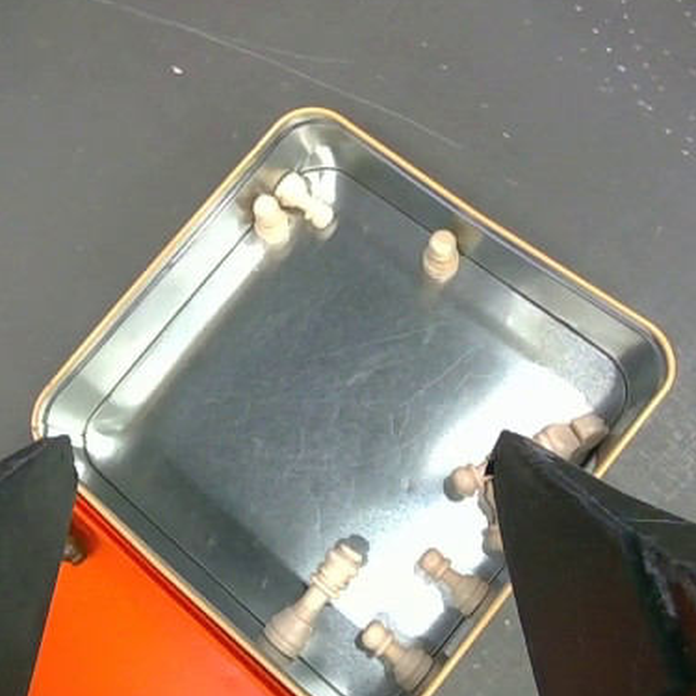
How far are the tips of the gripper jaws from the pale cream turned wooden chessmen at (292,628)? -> 16.0 cm
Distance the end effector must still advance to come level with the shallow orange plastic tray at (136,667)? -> 1.6 cm
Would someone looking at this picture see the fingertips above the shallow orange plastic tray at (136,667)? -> yes
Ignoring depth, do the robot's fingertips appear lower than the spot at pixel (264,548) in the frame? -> no
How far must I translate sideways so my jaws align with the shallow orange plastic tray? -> 6.0 cm to the left
